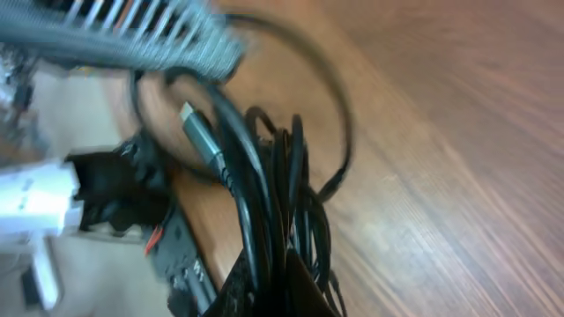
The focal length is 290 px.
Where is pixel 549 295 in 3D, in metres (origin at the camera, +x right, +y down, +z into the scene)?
(0.287, 0.148, 0.303)

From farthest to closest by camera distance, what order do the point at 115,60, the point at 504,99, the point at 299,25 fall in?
the point at 299,25 > the point at 504,99 > the point at 115,60

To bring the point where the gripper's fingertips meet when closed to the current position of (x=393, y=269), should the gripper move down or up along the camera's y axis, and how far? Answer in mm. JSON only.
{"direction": "down", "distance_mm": 103}

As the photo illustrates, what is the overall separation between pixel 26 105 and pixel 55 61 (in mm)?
2575

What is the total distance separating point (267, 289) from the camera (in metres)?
0.07

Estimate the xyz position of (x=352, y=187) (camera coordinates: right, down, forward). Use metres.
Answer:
(0.099, 0.041, 0.392)

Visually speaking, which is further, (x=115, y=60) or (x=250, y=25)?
(x=250, y=25)

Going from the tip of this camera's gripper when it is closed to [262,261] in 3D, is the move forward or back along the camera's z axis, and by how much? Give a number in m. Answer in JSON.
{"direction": "back", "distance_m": 0.019}

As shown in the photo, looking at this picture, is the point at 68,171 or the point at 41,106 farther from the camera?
the point at 41,106

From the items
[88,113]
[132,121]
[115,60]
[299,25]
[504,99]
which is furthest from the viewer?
[88,113]

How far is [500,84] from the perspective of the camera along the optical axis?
0.38 m

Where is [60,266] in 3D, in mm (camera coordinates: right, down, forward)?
(-1179, 589, 1521)

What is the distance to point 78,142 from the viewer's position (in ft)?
5.69

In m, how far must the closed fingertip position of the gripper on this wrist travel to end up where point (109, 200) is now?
0.28

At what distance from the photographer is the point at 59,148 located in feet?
5.79

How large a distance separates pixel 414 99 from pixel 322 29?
198 mm

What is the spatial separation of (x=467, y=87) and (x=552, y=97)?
94mm

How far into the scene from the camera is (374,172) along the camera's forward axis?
1.280 feet

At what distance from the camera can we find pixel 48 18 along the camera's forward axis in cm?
8.6

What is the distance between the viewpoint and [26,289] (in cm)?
152.7

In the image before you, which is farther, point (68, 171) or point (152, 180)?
point (152, 180)

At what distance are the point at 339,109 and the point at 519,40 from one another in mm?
260

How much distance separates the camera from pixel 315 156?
419 mm

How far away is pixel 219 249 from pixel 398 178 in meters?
0.27

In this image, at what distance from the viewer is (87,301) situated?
1.41 m

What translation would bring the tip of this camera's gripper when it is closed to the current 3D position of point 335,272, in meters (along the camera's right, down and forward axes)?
(0.072, 0.113, 0.270)

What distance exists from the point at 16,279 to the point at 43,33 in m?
2.15
